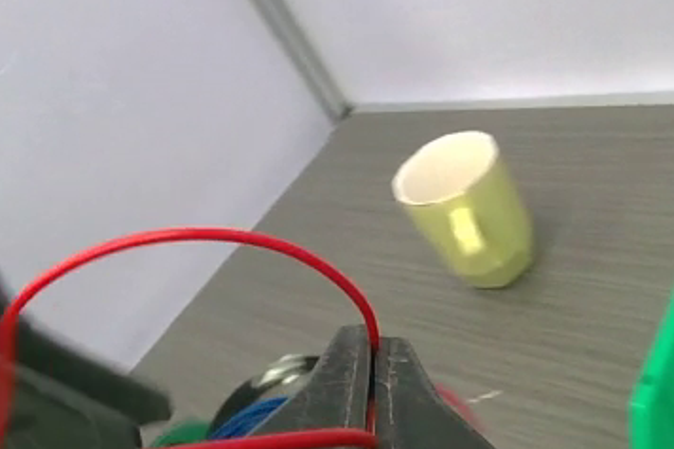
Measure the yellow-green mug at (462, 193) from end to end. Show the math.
Physical span ≈ 12.8 cm
Edges: (425, 144), (522, 273)
Span in pixels = sqrt((522 - 425)^2 + (273 - 144)^2) = 161 px
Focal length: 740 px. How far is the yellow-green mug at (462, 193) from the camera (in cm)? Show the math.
Depth = focal length * physical span / span in pixels = 740 * 12.8 / 161 = 58.8 cm
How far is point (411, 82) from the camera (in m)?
0.91
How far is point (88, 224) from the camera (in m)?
0.82
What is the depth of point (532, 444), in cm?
48.9
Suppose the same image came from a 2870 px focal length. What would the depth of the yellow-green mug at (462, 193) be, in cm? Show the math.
Depth = focal length * physical span / span in pixels = 2870 * 12.8 / 161 = 228.2 cm
